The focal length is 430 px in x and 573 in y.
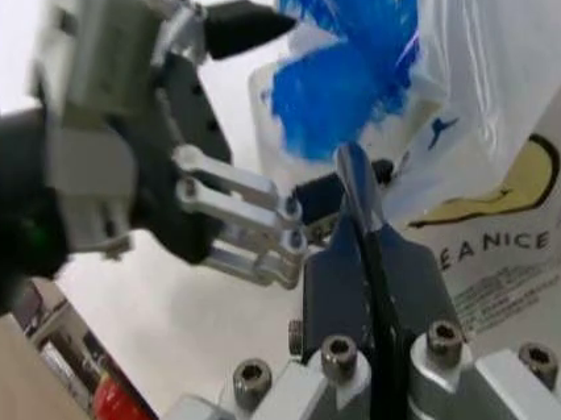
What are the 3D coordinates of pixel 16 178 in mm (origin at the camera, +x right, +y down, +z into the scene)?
(-101, -9, 172)

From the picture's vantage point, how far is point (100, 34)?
5.96 inches

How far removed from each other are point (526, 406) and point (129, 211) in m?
0.166

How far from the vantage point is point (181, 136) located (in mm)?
201

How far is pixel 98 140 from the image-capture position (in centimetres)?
17.4

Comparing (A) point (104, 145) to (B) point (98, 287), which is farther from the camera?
(B) point (98, 287)

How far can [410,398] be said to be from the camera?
0.090 m

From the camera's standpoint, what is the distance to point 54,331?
2875 mm

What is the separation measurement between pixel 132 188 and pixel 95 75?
0.041 m

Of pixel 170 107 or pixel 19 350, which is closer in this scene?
pixel 170 107

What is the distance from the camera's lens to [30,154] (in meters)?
0.175

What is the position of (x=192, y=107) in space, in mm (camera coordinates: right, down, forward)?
(-42, -37, 212)

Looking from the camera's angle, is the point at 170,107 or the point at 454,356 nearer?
the point at 454,356

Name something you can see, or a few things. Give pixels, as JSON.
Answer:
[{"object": "bag", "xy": [530, 111]}]

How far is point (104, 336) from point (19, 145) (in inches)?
30.10

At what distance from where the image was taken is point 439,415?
3.34 inches

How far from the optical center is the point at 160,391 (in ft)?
2.812

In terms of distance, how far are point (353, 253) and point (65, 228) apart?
12.5 centimetres
